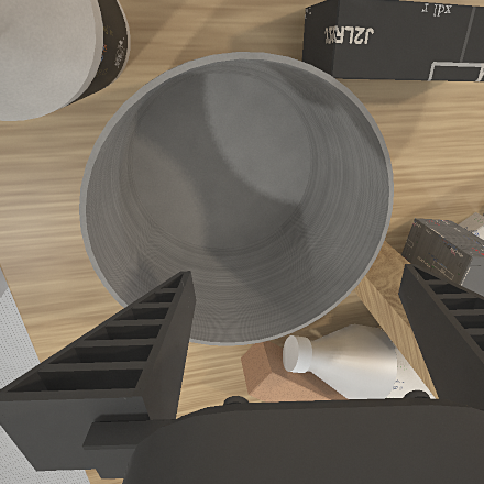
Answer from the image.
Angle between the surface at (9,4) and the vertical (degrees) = 34
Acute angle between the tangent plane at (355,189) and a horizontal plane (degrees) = 87
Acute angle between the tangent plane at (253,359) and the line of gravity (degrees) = 0
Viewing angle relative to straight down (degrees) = 29
